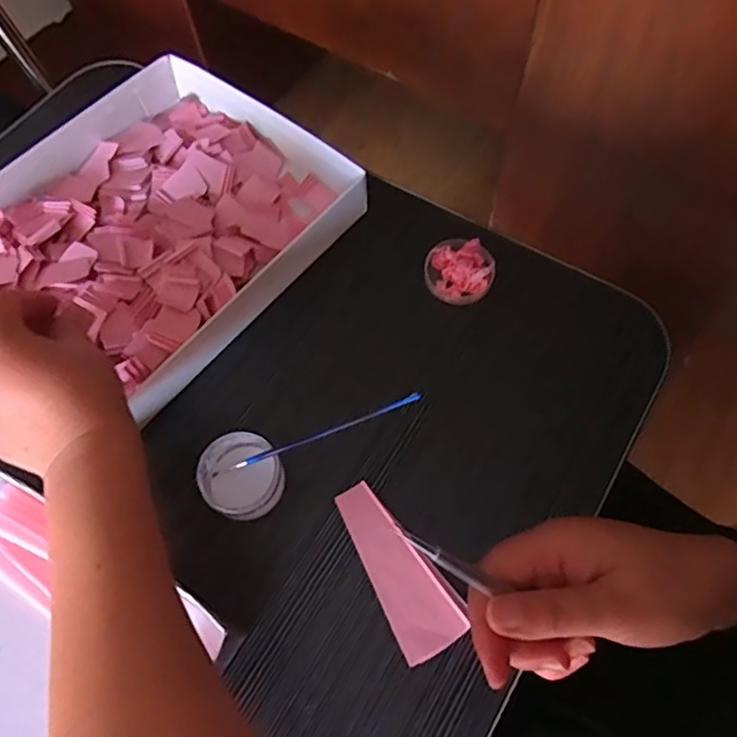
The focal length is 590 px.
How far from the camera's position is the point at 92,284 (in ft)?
1.376

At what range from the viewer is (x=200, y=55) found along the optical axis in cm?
97.2

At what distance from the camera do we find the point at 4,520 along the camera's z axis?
370mm

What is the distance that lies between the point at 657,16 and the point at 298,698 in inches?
23.55

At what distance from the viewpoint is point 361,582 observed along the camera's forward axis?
0.361 meters

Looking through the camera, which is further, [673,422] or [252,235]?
[673,422]

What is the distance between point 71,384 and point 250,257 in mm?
189

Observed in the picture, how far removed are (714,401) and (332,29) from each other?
0.799 meters

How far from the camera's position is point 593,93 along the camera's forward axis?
63.2 cm

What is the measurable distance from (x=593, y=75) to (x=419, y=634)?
1.870 feet

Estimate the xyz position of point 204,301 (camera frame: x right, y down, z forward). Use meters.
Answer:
(-0.118, -0.048, 0.423)

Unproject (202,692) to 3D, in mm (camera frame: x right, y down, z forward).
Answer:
(-67, 132, 239)

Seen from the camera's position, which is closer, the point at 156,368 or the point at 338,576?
the point at 338,576

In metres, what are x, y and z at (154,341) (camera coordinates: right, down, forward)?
(-0.146, -0.018, 0.400)

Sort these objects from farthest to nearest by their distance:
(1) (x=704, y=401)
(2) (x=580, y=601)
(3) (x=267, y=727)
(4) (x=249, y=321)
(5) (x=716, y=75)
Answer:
(1) (x=704, y=401) → (5) (x=716, y=75) → (4) (x=249, y=321) → (3) (x=267, y=727) → (2) (x=580, y=601)

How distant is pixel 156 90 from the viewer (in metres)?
0.531

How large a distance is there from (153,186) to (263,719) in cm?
39.0

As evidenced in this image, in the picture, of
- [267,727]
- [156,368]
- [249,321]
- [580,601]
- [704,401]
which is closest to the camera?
[580,601]

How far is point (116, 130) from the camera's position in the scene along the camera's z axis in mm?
520

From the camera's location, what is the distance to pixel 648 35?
53.5 cm

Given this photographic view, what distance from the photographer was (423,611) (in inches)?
13.91

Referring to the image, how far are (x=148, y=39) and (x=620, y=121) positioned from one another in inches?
31.77

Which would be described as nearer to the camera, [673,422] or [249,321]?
[249,321]
